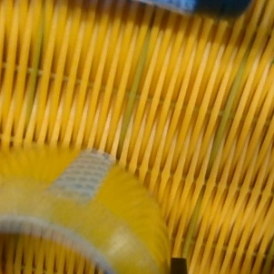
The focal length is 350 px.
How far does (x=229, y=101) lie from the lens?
0.500 ft

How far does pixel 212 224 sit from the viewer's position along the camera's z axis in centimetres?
17.0

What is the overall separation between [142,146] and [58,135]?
0.129 feet

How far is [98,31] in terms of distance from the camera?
5.96 inches

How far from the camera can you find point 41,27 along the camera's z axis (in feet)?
0.506

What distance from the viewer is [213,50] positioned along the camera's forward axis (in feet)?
0.479

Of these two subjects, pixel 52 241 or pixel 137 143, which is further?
pixel 52 241

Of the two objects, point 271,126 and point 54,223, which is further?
point 271,126

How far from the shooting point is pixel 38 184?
12.4 cm

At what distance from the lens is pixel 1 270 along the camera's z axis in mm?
195

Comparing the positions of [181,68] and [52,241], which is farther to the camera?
[52,241]

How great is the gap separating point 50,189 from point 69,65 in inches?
2.40

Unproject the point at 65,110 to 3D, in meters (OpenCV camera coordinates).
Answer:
(-0.032, -0.012, 0.163)

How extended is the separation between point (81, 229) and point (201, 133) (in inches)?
2.79

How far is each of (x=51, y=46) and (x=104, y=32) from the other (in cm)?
2.4

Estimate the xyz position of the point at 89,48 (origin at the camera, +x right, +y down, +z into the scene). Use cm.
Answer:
(-2.0, -3.7, 15.3)

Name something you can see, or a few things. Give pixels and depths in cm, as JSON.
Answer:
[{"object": "tape", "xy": [126, 215], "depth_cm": 12.8}]

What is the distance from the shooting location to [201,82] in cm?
15.4
